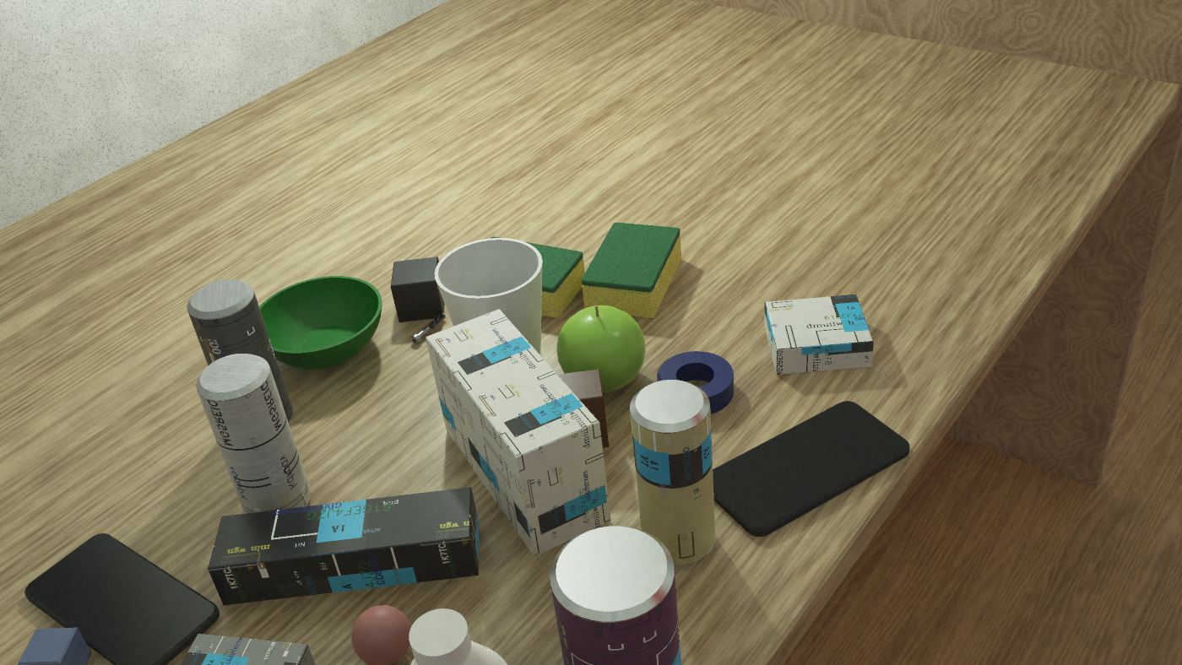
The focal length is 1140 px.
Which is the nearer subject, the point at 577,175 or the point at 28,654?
the point at 28,654

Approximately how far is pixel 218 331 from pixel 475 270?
0.746 feet

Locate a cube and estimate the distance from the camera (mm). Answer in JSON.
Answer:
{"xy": [416, 289], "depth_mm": 1066}

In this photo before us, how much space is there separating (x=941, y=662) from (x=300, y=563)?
99.1cm

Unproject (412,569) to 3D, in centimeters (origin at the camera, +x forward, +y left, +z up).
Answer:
(81.3, 12.7, -16.9)

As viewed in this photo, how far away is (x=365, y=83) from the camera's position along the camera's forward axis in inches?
61.16

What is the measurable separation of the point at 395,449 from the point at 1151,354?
149.9 cm

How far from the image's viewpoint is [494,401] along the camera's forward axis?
823 millimetres

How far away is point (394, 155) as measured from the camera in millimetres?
1371

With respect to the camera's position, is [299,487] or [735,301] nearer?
[299,487]

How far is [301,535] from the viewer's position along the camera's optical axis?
0.81 meters

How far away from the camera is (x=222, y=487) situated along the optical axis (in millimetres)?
924

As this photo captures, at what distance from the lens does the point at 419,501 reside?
0.83 metres

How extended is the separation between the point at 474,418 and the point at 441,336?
0.279ft

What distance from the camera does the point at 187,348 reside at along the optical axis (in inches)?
42.74

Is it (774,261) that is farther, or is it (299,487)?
(774,261)

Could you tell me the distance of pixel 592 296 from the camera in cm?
105.9

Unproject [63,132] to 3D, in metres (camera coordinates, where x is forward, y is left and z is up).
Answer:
(1.339, 0.620, 0.235)
